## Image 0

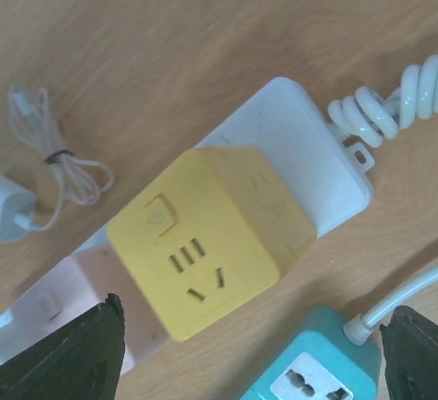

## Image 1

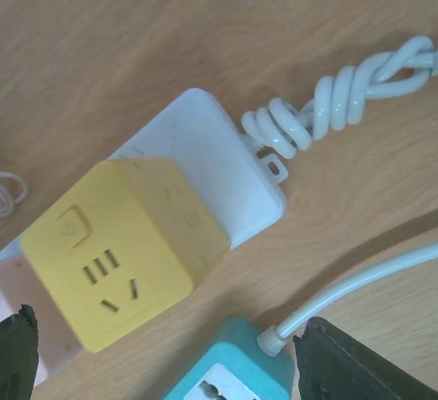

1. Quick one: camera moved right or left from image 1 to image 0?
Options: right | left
left
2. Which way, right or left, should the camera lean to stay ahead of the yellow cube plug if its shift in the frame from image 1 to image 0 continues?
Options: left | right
right
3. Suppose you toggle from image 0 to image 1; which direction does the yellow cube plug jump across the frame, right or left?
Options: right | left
left
